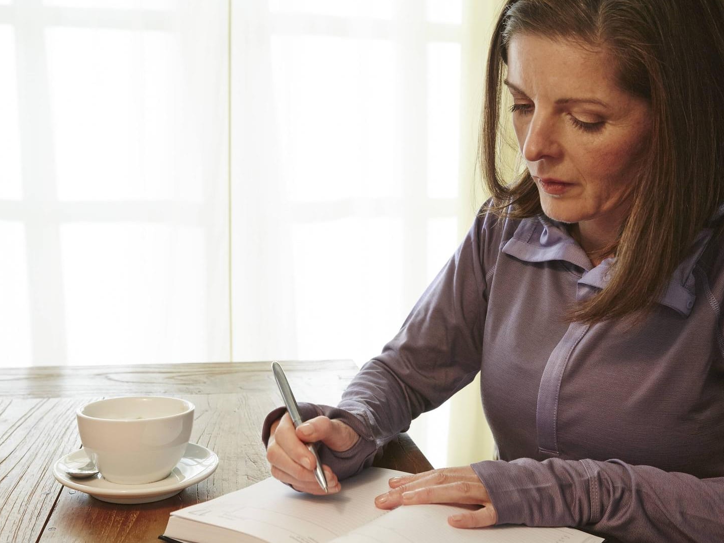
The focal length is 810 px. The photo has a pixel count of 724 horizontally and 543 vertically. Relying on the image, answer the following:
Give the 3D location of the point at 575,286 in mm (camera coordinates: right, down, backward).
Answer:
(287, 20, -1086)

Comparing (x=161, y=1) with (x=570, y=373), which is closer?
(x=570, y=373)

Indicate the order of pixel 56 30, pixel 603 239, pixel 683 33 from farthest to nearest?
pixel 56 30, pixel 603 239, pixel 683 33

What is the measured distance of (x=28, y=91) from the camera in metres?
2.53

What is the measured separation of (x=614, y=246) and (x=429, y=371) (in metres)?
0.32

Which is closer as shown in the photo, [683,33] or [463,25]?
[683,33]

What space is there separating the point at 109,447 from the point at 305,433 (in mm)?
206

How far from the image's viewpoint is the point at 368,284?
2.83 metres

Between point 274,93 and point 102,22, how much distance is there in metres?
0.58

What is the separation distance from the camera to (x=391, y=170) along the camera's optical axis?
2793 mm

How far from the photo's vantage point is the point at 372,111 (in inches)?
108

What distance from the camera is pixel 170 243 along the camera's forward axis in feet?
8.77

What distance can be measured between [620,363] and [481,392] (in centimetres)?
24

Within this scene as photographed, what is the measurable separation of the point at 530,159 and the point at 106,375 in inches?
35.1

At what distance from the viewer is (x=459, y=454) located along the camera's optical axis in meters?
2.91

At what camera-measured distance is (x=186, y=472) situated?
2.93ft

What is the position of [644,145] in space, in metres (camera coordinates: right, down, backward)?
(0.34, -0.15, -0.98)

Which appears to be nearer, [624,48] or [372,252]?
[624,48]

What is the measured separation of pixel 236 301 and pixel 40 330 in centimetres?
63

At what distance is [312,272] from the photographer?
2786mm

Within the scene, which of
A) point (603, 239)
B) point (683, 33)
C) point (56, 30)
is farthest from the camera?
point (56, 30)

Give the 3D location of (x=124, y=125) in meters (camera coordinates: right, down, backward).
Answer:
(-0.76, -0.47, -2.60)

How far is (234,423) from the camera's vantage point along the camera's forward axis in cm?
117
